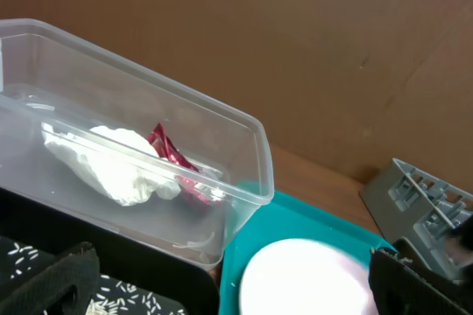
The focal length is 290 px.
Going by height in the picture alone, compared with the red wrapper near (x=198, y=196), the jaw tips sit lower.
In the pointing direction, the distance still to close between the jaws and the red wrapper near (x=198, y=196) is 0.136 m.
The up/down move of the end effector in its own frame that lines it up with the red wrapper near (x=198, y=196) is 0.066 m down.
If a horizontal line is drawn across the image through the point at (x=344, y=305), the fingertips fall above it.
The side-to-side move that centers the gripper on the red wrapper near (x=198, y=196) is 0.032 m left.
